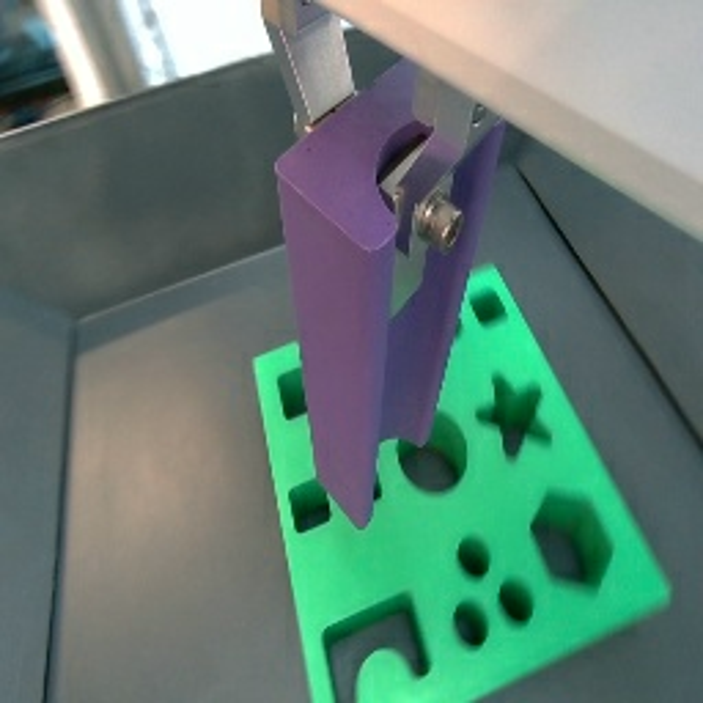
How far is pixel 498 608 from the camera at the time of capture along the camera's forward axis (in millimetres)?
270

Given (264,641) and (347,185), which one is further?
(264,641)

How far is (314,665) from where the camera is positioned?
0.263m

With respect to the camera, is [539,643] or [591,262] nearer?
[539,643]

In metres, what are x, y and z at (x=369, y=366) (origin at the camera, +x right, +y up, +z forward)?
(0.008, -0.003, 0.131)

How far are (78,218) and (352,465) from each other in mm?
380

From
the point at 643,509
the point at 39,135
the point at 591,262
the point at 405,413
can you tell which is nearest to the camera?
the point at 405,413

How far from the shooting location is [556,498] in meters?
0.306

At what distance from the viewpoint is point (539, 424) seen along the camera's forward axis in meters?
0.325

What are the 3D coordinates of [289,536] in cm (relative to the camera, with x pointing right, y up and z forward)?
(-3.8, -9.7, 29.8)

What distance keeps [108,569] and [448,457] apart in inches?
11.34

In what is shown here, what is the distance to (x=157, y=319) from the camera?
45.9 cm

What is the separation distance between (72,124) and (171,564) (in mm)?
303

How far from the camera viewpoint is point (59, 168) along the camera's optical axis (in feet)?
1.290

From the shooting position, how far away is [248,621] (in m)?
0.322

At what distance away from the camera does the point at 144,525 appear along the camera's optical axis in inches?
14.18

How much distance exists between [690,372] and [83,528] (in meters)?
0.521

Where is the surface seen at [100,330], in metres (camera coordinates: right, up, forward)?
(-0.261, 0.017, 0.457)

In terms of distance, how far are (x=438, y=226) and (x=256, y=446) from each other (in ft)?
1.006

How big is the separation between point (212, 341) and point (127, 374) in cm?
8.8

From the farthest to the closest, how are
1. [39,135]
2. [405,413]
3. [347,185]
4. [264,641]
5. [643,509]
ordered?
[39,135]
[643,509]
[264,641]
[405,413]
[347,185]

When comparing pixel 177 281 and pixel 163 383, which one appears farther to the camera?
pixel 177 281

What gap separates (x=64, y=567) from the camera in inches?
13.74
